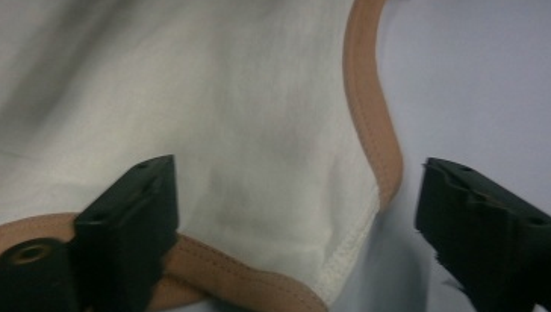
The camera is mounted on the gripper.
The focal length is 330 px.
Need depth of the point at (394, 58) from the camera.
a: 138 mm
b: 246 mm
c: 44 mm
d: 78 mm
a
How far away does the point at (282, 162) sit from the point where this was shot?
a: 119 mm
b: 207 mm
a
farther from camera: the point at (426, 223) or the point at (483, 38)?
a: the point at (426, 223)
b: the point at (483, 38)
b
